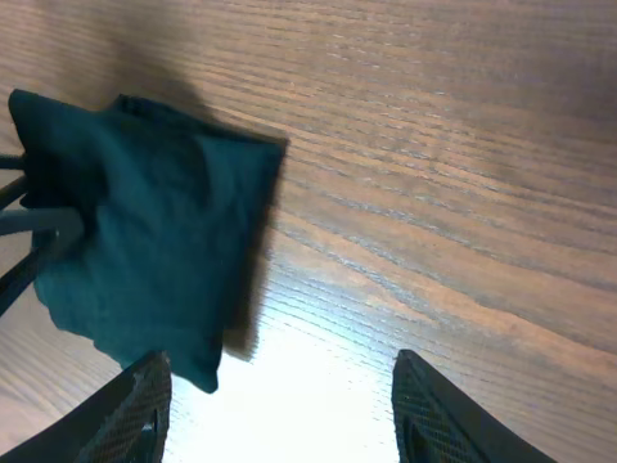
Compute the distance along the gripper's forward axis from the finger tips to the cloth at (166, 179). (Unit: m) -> 0.169
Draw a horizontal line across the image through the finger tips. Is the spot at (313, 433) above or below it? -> below
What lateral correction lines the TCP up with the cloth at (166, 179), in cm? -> left: 7.0
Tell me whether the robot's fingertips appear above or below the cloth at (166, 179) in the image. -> below
